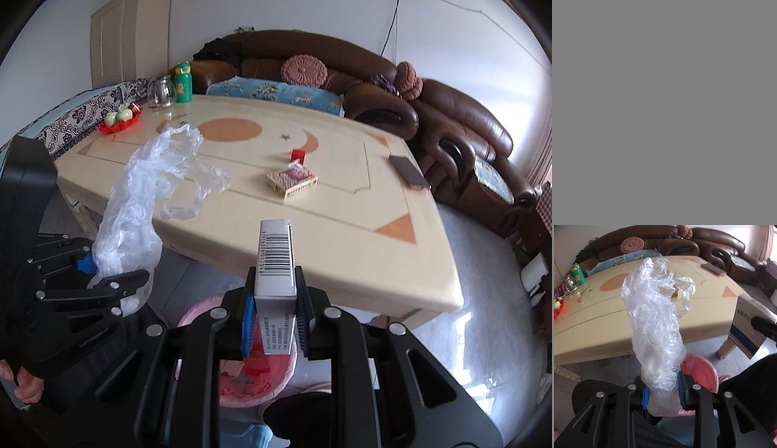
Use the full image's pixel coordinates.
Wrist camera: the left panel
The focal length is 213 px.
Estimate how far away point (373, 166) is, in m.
0.537
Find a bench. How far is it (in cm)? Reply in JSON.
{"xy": [345, 241], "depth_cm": 34.1}
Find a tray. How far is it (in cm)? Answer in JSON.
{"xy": [117, 126], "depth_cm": 55.4}
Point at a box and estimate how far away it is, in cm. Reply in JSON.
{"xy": [276, 255], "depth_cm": 11.4}
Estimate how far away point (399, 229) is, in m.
0.374
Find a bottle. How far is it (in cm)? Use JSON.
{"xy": [183, 82], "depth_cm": 73.6}
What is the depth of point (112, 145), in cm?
50.5
